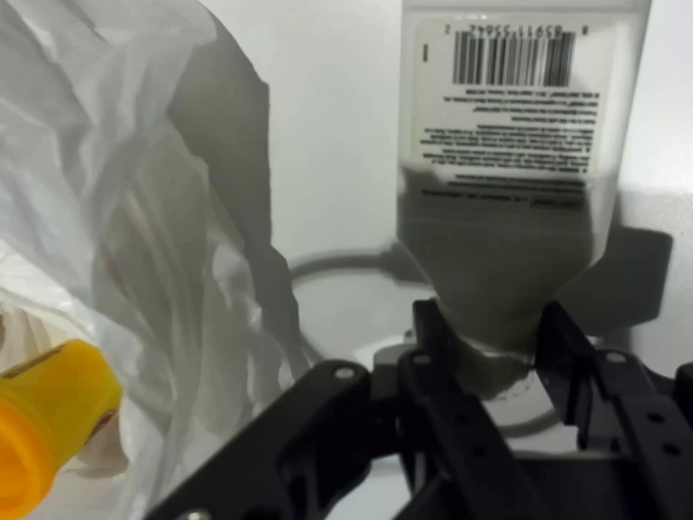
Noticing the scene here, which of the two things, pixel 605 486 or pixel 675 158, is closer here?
pixel 605 486

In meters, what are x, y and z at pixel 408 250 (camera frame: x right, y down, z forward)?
(0.017, -0.003, 0.144)

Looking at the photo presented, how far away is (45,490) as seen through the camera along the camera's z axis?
0.19 m

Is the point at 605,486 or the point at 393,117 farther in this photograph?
the point at 393,117

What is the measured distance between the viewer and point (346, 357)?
0.675 ft

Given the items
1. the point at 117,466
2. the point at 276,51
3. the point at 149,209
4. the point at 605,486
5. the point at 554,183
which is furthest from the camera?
the point at 117,466

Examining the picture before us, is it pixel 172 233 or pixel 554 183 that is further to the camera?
pixel 172 233

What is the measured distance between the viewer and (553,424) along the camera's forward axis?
0.627 feet

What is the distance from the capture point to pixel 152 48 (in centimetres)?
14.3

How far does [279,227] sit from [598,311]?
115mm

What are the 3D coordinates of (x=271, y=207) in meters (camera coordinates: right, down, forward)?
(-0.027, -0.019, 0.192)

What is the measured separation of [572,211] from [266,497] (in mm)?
95

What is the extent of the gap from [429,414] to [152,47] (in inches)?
4.57

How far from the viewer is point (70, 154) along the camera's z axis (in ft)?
0.41

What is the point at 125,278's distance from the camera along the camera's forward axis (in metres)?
0.14

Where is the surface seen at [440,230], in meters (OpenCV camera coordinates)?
(0.025, -0.008, 0.139)

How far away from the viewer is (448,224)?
5.44 inches

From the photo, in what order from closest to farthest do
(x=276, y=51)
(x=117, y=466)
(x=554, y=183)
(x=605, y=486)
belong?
(x=605, y=486) < (x=554, y=183) < (x=276, y=51) < (x=117, y=466)

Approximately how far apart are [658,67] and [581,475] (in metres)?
0.12

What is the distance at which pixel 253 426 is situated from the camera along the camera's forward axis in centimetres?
10.3

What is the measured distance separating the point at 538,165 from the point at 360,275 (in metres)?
0.08

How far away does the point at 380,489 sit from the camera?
0.23m

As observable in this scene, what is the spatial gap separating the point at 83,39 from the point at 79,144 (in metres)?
0.04
